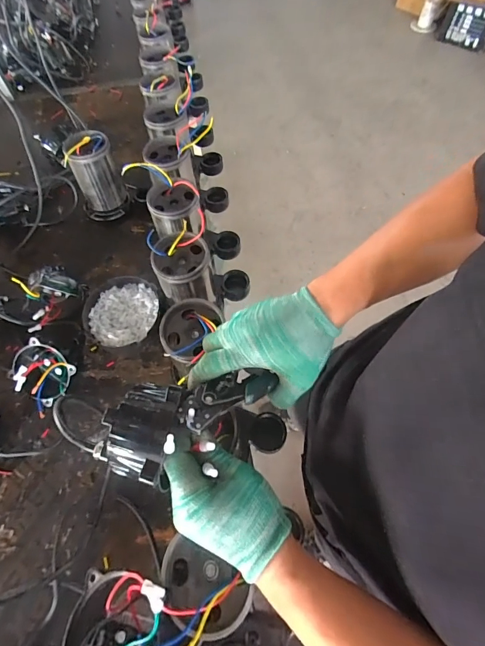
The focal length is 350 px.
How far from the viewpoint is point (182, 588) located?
0.385 metres

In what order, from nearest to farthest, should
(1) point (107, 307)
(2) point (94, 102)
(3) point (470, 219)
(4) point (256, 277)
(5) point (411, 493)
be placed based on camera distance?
(5) point (411, 493) → (3) point (470, 219) → (1) point (107, 307) → (2) point (94, 102) → (4) point (256, 277)

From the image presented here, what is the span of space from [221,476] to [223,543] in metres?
0.049

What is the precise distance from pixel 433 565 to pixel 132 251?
0.695 meters

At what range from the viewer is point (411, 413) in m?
0.300

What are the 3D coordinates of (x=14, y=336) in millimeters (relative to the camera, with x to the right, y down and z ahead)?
(-434, 18, 656)

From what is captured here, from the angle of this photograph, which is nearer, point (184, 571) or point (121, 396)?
point (184, 571)

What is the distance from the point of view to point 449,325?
26.0 centimetres

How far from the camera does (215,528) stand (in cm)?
32.2

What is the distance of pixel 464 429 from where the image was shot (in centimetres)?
25.3

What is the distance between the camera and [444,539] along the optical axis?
0.271 metres

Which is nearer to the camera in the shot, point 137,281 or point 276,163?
point 137,281

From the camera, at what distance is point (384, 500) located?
339 mm

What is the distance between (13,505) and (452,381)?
62.1 centimetres

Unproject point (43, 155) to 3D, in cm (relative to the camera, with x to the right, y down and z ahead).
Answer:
(-52.7, -44.7, 84.5)

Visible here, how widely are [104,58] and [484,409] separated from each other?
4.734 ft

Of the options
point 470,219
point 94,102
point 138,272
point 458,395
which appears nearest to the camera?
point 458,395

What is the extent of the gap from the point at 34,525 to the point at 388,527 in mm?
500

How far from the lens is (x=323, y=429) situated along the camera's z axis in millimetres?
420

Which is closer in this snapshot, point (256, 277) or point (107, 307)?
point (107, 307)

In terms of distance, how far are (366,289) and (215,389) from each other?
7.42 inches

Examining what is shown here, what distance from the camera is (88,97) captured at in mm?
994

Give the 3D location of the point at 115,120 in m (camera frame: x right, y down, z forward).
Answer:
(-0.384, -0.617, 0.963)
